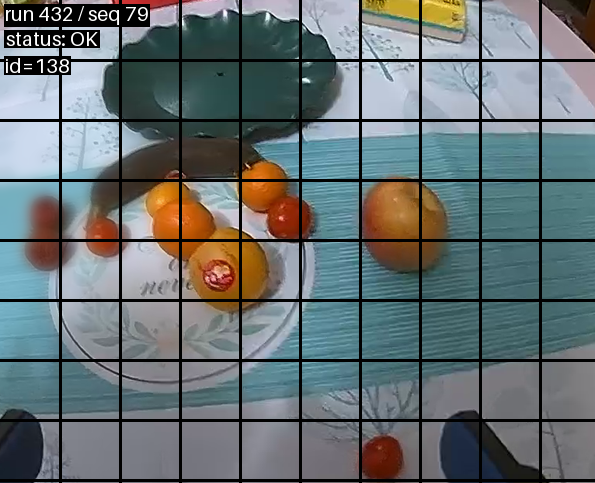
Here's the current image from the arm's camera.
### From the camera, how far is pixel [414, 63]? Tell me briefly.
Estimated at 20.1 in.

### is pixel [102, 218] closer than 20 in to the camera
Yes.

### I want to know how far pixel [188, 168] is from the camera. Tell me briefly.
That's 14.9 in.

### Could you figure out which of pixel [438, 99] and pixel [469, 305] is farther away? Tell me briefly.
Looks like pixel [438, 99].

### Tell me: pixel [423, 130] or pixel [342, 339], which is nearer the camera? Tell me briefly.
Should be pixel [342, 339].

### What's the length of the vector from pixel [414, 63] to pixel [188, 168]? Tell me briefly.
The distance is about 11.8 in.

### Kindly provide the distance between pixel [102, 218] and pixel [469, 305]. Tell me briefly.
~11.1 in

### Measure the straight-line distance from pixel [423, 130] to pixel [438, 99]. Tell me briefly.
Best guess: 2.4 in.

